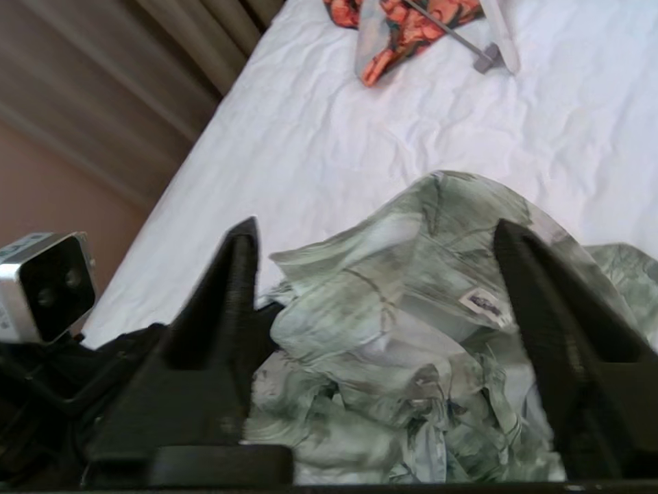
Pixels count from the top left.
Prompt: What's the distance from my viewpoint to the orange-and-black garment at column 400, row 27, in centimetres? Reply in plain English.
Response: 87.3 centimetres from the camera.

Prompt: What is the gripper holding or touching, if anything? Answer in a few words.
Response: Possibly the crumpled green-and-white fabric

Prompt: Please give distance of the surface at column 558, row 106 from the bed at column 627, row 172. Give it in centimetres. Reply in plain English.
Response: Estimated: 14.4 centimetres.

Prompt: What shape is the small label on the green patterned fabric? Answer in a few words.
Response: Roughly rectangular

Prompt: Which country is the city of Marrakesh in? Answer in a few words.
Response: Morocco

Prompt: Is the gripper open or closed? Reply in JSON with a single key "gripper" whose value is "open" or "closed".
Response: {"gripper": "open"}

